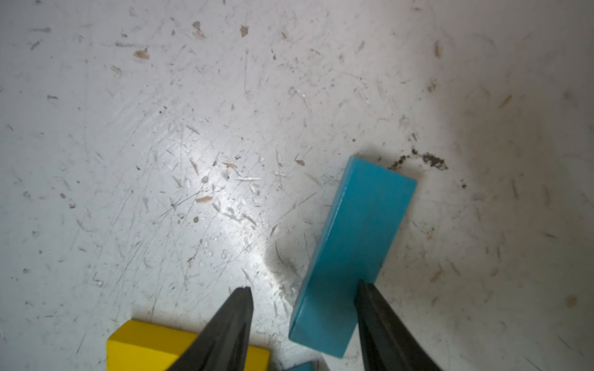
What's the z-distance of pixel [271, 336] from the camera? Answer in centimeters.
11.7 centimetres
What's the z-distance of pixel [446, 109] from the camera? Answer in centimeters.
9.2 centimetres
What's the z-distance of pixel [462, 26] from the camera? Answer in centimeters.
8.7 centimetres
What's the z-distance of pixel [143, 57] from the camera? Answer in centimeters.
10.0 centimetres
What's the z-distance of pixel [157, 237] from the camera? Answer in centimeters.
11.2 centimetres
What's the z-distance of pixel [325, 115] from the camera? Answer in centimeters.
9.6 centimetres
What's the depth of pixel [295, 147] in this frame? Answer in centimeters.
9.9 centimetres
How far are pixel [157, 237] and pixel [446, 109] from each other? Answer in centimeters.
15.3 centimetres
